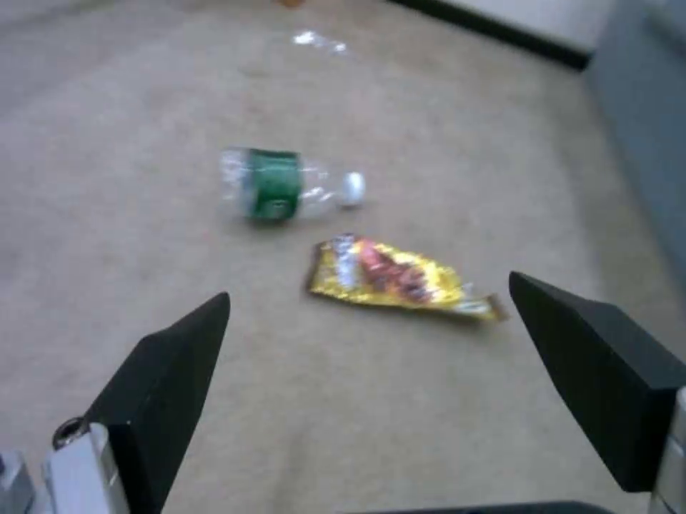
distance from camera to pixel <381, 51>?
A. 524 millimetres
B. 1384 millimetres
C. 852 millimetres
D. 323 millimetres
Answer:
C.
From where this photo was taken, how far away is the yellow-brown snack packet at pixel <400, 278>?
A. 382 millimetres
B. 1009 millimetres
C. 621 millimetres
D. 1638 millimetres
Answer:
A.
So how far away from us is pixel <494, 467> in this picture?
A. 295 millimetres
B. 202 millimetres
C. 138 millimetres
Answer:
A.
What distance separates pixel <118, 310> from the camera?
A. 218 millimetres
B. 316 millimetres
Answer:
B.
